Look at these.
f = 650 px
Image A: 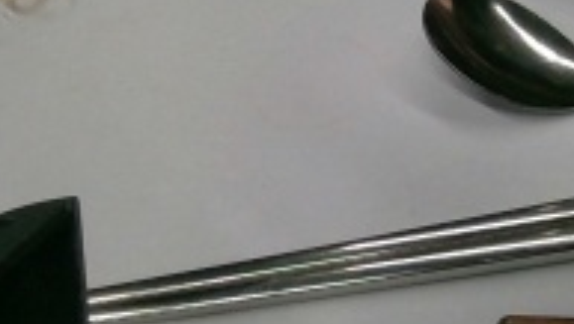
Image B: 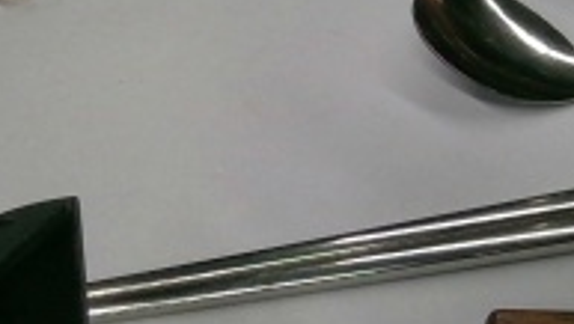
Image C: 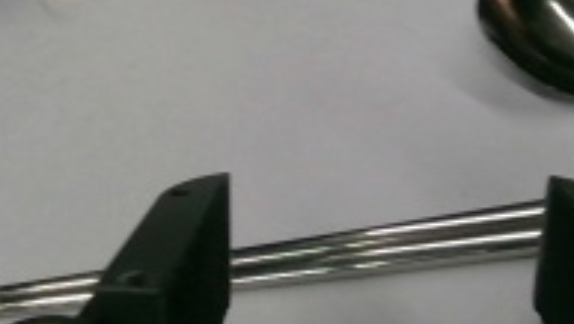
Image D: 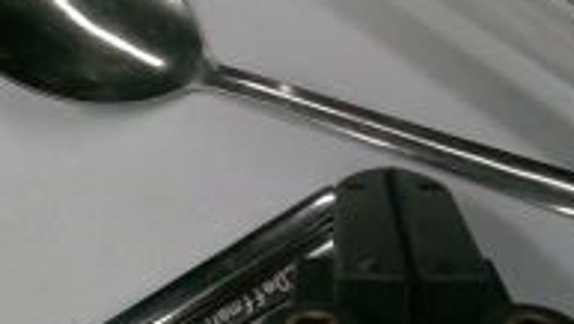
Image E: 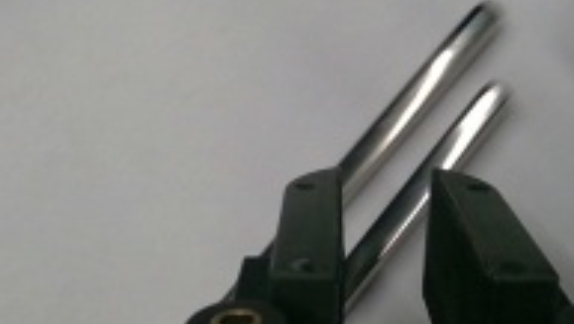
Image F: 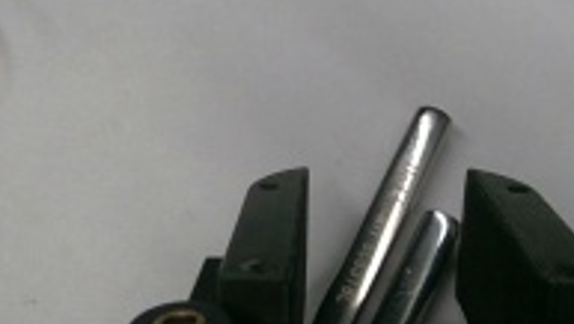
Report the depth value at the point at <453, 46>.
about 12.9 cm
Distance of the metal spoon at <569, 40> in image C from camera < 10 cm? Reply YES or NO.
NO
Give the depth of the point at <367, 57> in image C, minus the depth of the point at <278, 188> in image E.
5.6 cm
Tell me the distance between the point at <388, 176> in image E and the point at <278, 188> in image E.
about 2.4 cm
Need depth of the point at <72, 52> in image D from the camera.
about 12.1 cm
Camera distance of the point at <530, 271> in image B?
about 13.4 cm
